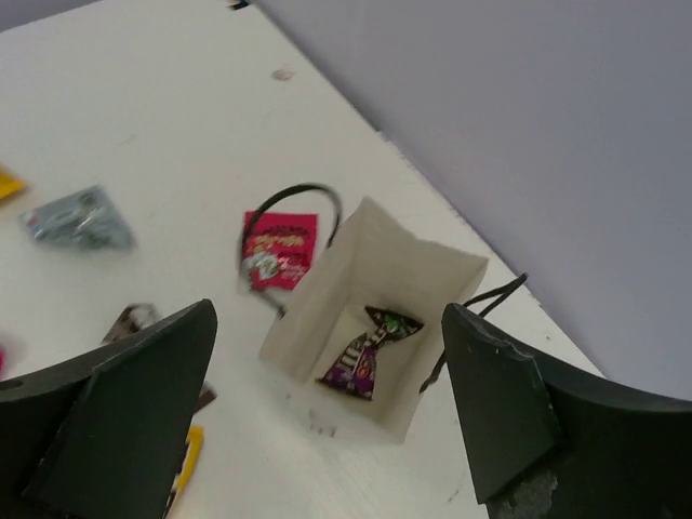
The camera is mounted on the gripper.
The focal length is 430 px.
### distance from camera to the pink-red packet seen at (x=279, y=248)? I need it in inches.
Around 19.4 in.

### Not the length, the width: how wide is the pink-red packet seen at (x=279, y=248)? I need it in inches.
Around 3.2 in.

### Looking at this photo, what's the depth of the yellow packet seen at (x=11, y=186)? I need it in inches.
Around 18.8 in.

